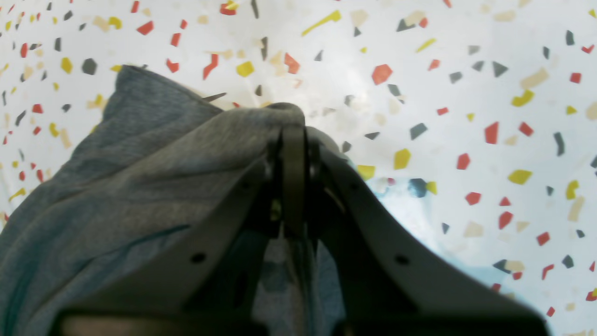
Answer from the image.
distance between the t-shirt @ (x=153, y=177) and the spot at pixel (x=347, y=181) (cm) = 13
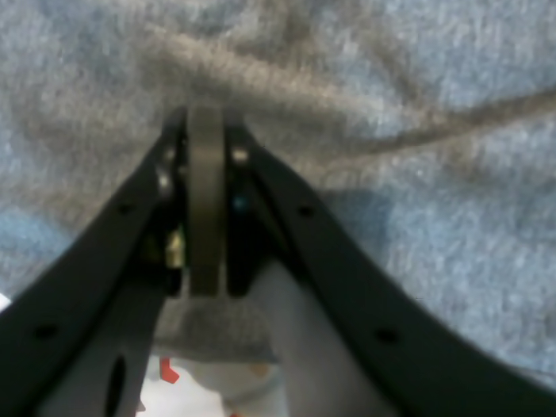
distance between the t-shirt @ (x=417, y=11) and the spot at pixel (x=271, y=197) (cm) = 9
